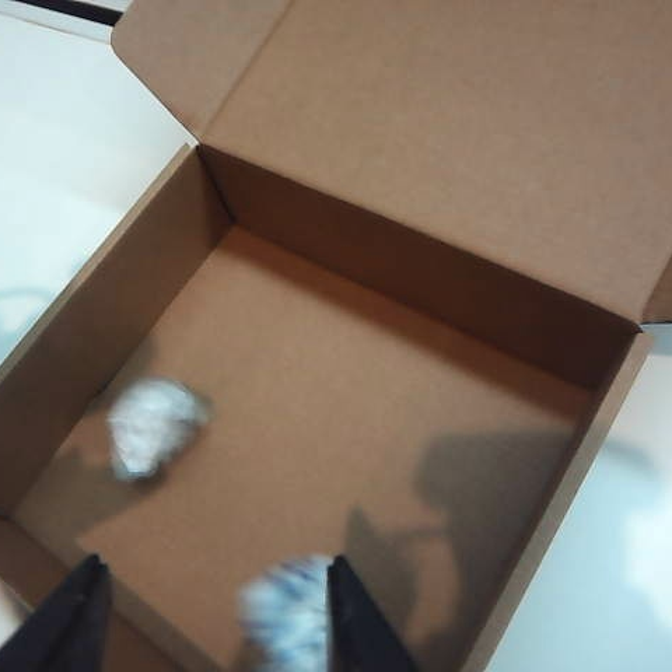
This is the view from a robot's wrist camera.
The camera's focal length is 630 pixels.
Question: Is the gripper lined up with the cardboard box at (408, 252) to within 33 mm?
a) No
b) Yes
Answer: a) No

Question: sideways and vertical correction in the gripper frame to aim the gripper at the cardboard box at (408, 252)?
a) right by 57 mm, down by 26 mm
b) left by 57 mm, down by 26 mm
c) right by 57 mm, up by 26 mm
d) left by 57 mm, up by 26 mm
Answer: a) right by 57 mm, down by 26 mm

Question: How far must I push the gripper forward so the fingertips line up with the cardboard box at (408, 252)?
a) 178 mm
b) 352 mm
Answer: a) 178 mm

